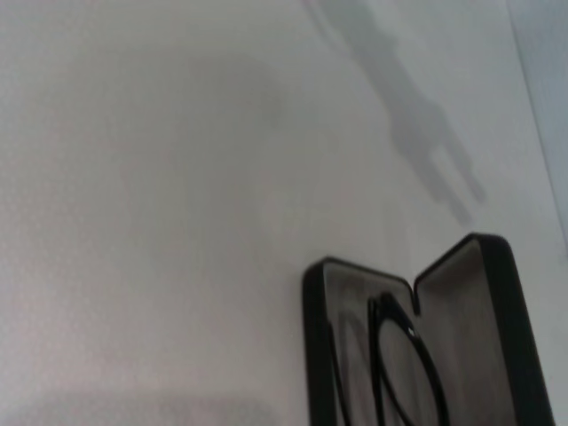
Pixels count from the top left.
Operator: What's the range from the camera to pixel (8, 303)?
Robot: Approximately 159 millimeters.
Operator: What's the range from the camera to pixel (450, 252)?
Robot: Approximately 243 millimeters.
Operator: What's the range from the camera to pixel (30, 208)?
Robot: Approximately 173 millimeters.
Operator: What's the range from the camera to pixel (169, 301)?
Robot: Approximately 195 millimeters.
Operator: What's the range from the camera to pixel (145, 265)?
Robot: Approximately 193 millimeters.
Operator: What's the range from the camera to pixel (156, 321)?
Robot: Approximately 189 millimeters.
